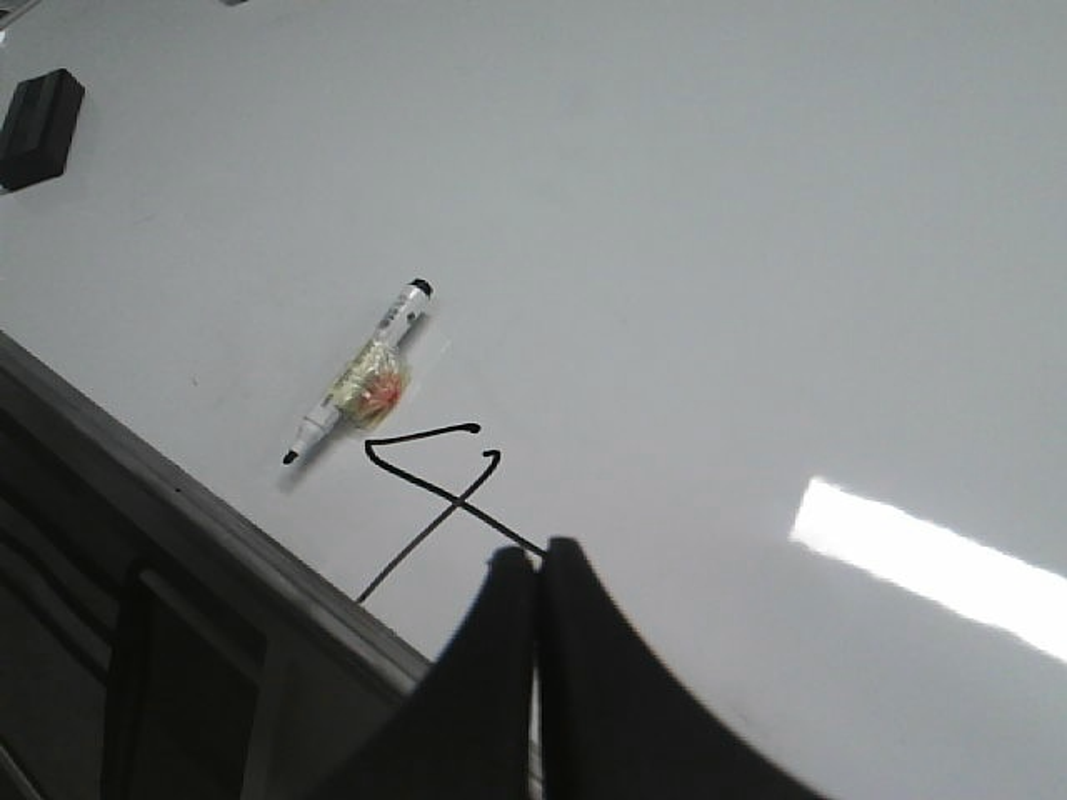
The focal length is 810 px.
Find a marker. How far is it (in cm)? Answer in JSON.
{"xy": [364, 392], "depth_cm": 45.7}
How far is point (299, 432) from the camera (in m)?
0.457
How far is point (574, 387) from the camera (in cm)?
43.7
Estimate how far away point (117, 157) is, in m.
0.668
